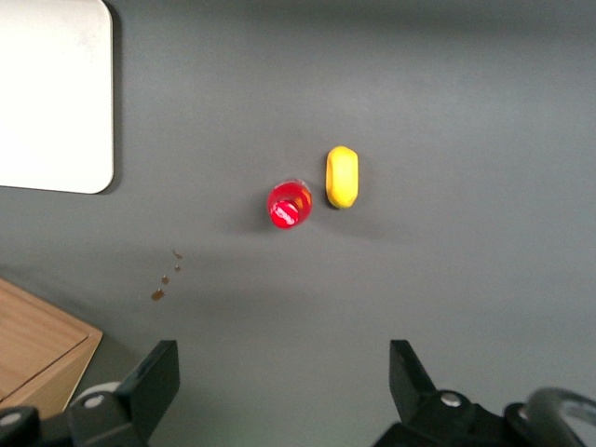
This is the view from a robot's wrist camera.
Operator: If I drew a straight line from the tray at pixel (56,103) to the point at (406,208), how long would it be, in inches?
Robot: 20.5 inches
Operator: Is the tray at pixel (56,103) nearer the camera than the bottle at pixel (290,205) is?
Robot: no
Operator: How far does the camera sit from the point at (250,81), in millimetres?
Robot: 495 millimetres
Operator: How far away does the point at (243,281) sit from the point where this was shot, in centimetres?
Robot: 54.8 centimetres
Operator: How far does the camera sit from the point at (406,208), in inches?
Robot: 20.7 inches
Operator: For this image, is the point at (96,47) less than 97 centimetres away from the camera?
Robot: yes
